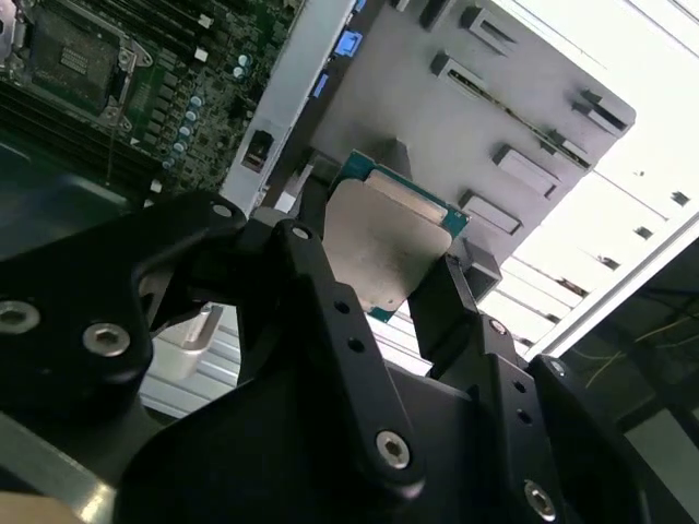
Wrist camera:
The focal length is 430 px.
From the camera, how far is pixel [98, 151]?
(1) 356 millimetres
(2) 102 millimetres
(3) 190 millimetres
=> 1
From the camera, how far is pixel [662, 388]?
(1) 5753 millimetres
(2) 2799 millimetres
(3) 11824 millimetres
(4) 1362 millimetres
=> 4
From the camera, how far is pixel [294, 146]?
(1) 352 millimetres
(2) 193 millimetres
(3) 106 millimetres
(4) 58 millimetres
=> 1
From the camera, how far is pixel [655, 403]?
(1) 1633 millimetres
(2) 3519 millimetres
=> 1
